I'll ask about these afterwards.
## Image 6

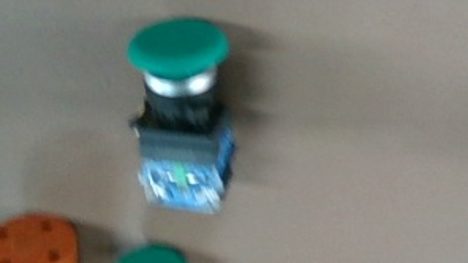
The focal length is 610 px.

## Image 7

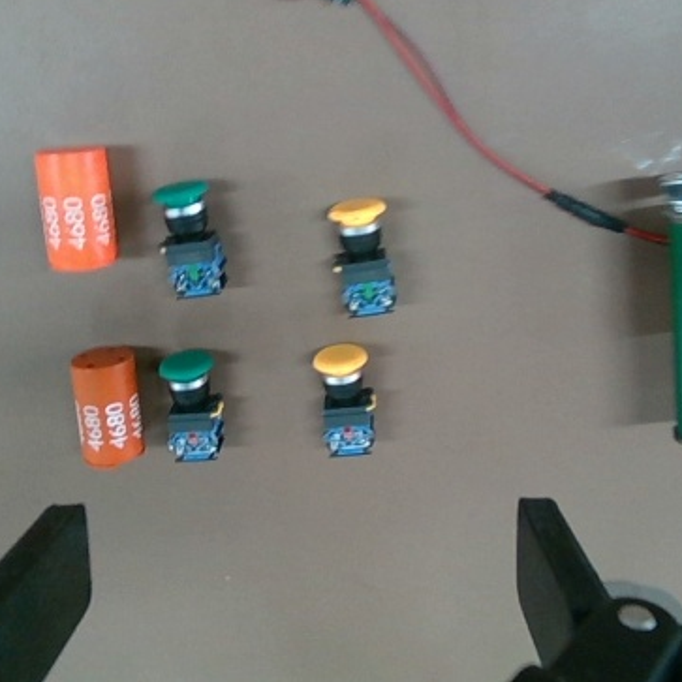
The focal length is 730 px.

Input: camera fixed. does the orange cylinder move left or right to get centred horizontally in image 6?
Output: right
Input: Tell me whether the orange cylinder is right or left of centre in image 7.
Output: left
